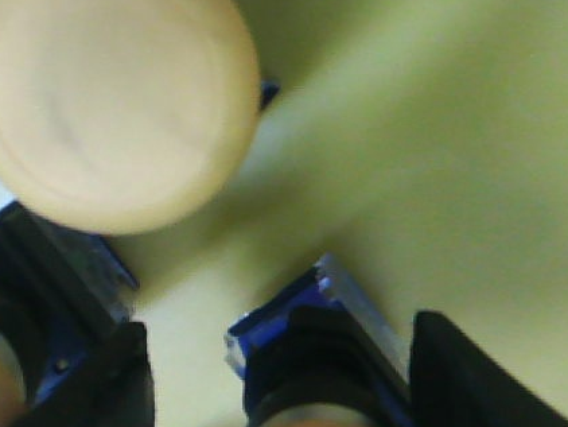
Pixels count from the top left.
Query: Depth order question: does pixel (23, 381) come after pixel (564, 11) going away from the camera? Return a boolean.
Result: false
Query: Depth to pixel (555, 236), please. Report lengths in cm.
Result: 16.6 cm
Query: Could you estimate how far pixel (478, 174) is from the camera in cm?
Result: 16.2 cm
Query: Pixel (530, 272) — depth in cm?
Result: 16.8 cm
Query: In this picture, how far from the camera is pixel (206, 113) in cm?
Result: 8.4 cm
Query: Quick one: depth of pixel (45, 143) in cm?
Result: 8.4 cm
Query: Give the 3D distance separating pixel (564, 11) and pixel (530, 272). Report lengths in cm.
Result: 6.3 cm
